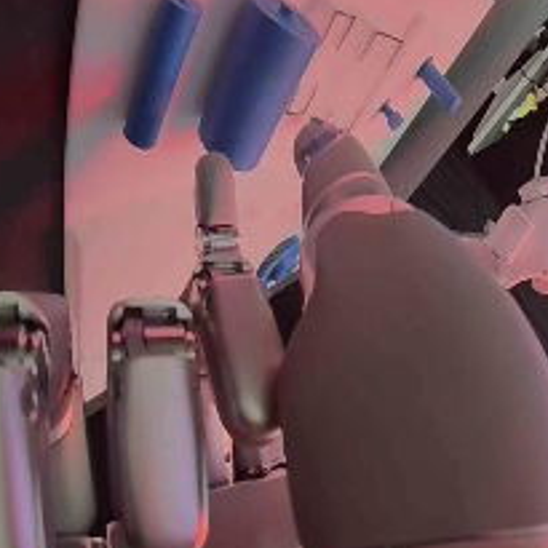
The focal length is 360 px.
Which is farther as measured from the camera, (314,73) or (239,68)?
(314,73)

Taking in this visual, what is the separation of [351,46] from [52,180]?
6.63 inches

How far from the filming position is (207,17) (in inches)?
4.93

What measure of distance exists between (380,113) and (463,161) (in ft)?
6.70

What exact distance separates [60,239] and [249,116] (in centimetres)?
10.2

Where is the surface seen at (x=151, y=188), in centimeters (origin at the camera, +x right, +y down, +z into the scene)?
(-6.3, -3.5, 17.6)

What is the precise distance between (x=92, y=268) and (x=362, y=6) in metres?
0.19

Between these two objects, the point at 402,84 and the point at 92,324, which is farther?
the point at 402,84

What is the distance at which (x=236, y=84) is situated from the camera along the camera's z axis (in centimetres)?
13.7

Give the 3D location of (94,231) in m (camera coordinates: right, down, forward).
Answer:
(-0.089, -0.017, 0.167)

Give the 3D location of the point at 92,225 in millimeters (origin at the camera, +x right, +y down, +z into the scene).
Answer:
(-88, -18, 162)

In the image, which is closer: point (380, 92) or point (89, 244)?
point (89, 244)

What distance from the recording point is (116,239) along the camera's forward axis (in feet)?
0.60

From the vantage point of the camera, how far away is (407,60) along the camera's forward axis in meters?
0.26

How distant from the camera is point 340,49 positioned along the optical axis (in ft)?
0.61

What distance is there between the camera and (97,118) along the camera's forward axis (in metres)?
0.12

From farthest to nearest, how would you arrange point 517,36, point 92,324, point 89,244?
1. point 517,36
2. point 92,324
3. point 89,244

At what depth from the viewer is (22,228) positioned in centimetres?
13.6

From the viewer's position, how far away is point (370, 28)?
19.3cm

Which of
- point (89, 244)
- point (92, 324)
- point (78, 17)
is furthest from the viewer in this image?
point (92, 324)

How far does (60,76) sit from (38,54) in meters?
0.01

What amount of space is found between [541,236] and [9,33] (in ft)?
1.48

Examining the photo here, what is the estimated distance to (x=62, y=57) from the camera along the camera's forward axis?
0.10m
